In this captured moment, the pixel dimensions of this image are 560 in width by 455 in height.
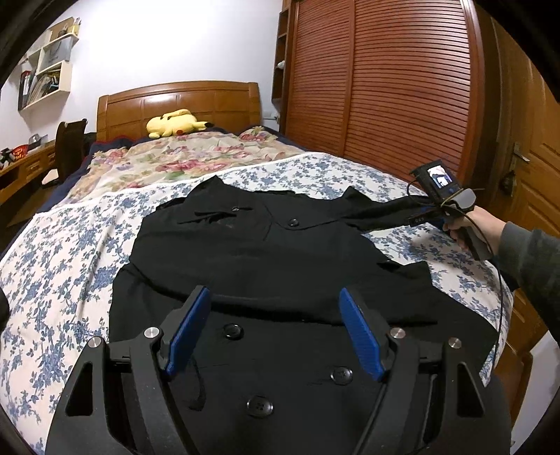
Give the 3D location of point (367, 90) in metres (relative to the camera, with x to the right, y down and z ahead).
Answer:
(0.461, -0.723, 0.828)

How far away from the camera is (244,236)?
0.41 meters

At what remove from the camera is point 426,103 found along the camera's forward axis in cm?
58.3

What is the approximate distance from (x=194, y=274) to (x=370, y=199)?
1.575 ft

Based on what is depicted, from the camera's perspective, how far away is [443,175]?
307 millimetres

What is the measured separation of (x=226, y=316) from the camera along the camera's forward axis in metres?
0.25

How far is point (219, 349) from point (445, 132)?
0.94 metres

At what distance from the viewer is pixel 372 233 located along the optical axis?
18.15 inches

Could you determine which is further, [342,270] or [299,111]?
[299,111]

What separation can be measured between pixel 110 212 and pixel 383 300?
64.9 cm

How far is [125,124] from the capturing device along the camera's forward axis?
1258mm

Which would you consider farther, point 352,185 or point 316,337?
point 352,185

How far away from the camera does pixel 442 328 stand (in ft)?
0.71

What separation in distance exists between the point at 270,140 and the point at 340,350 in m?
1.47

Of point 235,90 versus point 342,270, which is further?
point 235,90

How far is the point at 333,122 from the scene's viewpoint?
1.12 metres

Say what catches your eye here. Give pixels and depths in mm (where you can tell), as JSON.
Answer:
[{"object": "bed", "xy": [63, 252]}, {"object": "wooden headboard", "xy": [179, 105], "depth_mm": 1416}]

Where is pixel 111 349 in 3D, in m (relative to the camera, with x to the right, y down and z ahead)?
(-0.070, 0.048, 0.063)
